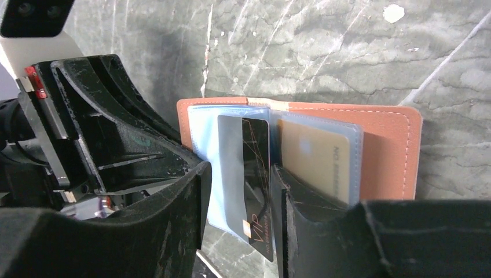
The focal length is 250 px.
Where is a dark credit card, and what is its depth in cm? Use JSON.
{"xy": [255, 127], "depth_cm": 14.4}
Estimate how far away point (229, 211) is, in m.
0.178
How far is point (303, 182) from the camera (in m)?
0.120
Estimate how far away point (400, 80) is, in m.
0.105
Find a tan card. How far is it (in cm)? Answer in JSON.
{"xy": [314, 147], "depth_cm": 11.1}
